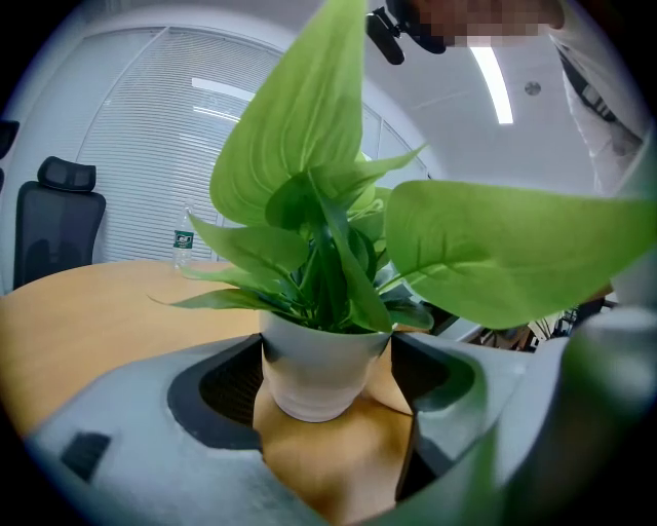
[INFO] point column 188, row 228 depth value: 39.8 cm
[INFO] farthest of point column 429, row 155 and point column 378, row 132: Point column 429, row 155
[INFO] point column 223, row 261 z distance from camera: 75.4 cm
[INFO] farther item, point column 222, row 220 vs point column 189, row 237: Point column 222, row 220
